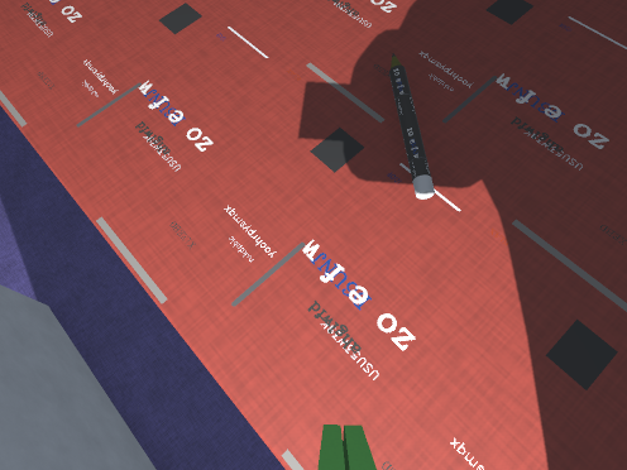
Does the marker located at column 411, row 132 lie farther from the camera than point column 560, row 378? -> Yes.
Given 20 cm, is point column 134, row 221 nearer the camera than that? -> No.
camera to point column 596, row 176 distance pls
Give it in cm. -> It's about 31.3 cm away.
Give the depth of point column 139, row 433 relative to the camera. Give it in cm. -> About 91.1 cm.
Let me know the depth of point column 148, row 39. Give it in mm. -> Depth: 400 mm.
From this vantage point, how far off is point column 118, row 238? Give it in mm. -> Point column 118, row 238 sits about 317 mm away.
